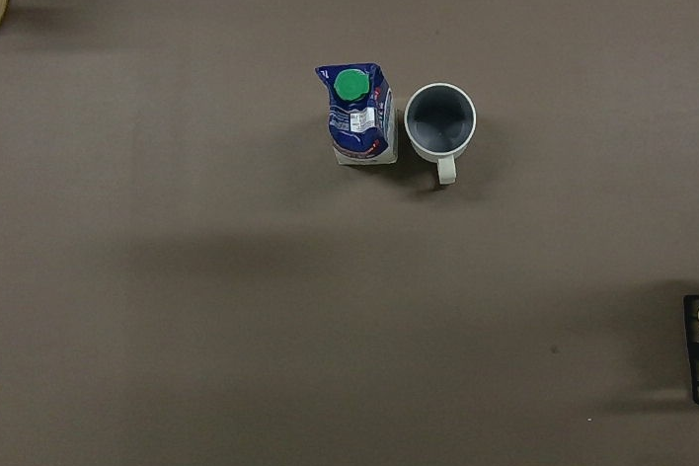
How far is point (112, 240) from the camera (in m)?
0.842
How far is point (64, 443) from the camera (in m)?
0.813
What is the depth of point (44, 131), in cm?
86.1
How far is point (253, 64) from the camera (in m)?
0.876
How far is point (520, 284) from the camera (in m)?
0.842
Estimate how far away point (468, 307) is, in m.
0.840
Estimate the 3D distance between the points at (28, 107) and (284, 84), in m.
0.333
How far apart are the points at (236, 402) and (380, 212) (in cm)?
29.1
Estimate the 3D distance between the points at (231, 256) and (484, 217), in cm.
32.0
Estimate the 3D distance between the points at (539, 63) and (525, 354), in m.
0.369
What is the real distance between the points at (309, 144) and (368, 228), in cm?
13.1
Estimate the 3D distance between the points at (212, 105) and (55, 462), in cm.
47.2
